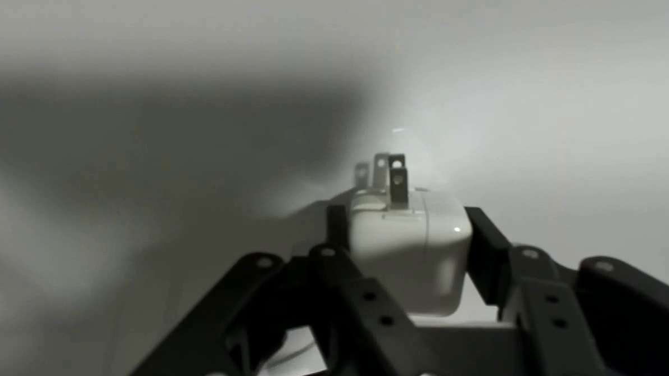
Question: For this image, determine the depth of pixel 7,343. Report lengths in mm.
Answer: Depth: 204 mm.

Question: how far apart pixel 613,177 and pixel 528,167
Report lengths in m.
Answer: Around 0.049 m.

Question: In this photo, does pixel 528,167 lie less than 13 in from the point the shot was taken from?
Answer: Yep.

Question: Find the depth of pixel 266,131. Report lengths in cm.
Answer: Roughly 15.7 cm.

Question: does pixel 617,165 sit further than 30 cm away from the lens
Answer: Nope.

